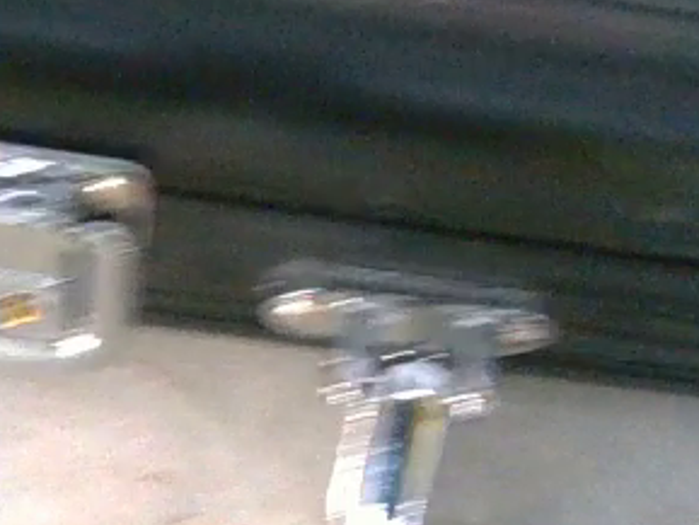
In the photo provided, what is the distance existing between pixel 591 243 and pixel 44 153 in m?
0.062

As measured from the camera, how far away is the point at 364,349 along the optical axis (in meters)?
0.120

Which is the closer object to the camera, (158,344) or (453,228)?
(453,228)

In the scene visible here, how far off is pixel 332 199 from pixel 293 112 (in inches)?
0.45

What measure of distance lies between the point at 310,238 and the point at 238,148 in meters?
0.015

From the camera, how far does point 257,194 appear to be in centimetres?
10.4

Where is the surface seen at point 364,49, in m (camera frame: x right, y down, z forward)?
(0.001, -0.022, 0.098)

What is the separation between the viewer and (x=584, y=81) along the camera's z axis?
10.2 cm

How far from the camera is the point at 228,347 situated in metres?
0.147

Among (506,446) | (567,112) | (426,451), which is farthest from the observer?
(506,446)

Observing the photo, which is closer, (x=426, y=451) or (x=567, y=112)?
(x=567, y=112)

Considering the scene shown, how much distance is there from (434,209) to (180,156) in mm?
29

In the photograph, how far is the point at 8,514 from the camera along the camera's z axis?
0.126 m

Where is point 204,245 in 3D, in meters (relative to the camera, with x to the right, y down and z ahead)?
(-0.017, -0.002, 0.109)

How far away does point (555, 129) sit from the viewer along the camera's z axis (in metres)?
0.102

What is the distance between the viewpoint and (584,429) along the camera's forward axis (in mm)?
151

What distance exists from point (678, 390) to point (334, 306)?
5.3 centimetres

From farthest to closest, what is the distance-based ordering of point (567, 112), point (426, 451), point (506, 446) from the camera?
point (506, 446), point (426, 451), point (567, 112)

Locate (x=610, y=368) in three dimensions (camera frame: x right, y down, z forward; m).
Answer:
(0.034, 0.014, 0.132)

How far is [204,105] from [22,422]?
63 mm

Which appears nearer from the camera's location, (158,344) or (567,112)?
(567,112)

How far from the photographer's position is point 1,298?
11.1cm

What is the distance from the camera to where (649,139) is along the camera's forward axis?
0.104 meters
